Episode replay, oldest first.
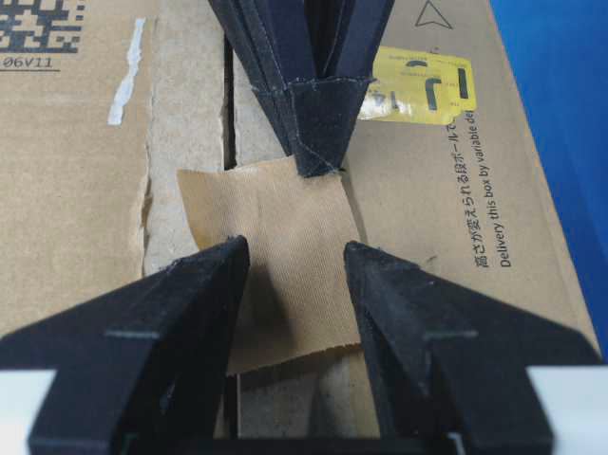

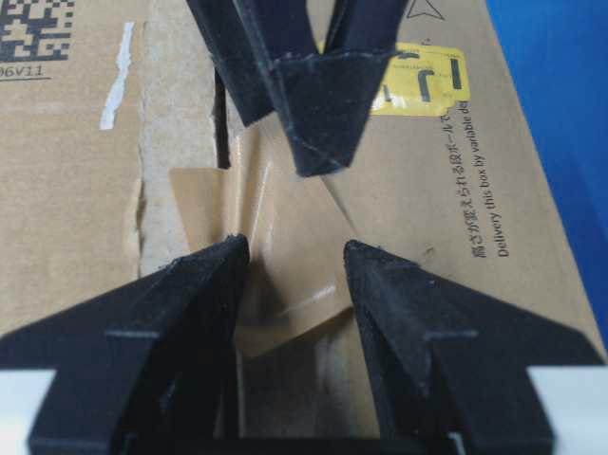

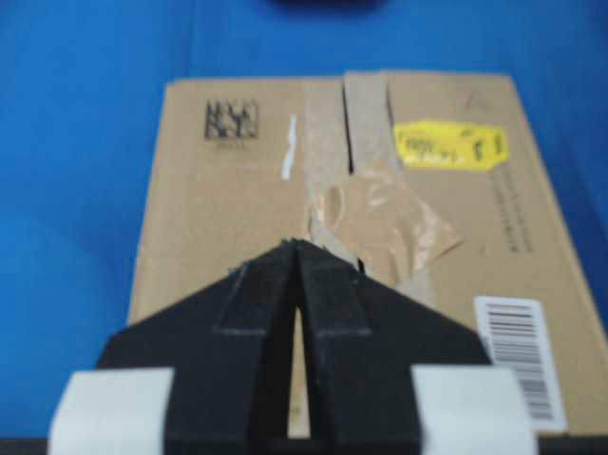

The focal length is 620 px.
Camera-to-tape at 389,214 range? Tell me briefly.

Close to 306 millimetres.

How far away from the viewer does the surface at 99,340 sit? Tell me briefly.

About 384 millimetres from the camera.

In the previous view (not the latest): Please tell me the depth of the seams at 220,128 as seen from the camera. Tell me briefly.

195 millimetres, roughly.

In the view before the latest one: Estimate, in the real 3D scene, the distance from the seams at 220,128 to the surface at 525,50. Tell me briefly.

Somewhere around 270 millimetres.

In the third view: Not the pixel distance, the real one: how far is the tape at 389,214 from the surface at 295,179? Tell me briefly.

About 55 millimetres.

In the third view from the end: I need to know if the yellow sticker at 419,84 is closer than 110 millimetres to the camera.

Nope

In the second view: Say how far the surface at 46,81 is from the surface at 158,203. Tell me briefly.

Best guess: 64 millimetres.

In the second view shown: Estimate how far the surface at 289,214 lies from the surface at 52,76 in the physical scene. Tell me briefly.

Around 96 millimetres.

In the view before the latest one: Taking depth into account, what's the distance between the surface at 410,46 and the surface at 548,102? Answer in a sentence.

It comes to 183 millimetres.

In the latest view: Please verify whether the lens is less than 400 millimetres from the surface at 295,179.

Yep

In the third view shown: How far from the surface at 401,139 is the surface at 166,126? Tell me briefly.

Best guess: 138 millimetres.

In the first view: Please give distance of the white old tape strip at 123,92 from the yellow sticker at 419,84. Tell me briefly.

105 millimetres

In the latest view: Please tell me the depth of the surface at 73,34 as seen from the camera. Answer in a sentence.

I'd estimate 591 millimetres.

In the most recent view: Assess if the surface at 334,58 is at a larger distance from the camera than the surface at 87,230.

Yep

